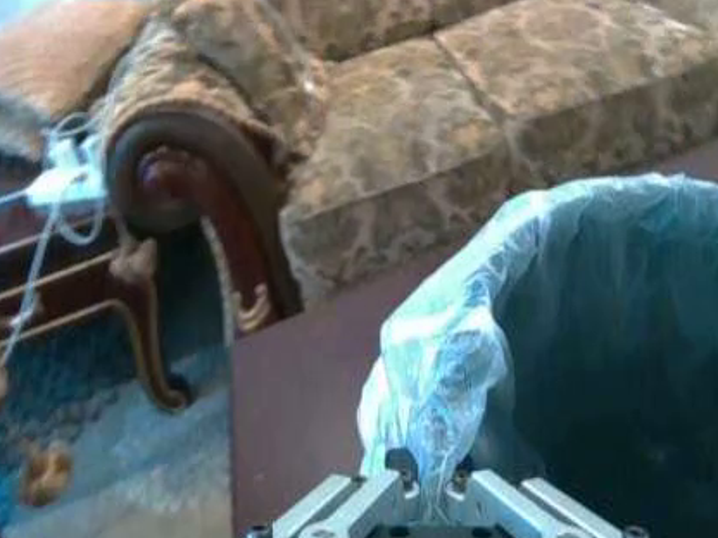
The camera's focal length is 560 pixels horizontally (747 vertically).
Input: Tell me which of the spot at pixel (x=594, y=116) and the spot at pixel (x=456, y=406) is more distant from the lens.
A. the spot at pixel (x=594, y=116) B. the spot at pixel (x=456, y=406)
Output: A.
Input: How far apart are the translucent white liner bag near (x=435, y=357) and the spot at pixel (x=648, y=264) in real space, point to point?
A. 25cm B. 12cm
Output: B.
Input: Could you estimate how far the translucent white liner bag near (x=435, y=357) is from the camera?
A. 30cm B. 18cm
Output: B.
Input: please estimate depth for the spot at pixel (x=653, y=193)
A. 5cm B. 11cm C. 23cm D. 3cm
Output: C.
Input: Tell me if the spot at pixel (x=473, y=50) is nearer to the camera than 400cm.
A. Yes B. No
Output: A.
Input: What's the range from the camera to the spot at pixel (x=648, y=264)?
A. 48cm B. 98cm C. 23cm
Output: C.
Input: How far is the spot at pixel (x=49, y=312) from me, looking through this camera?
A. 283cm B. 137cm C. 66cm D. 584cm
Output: B.
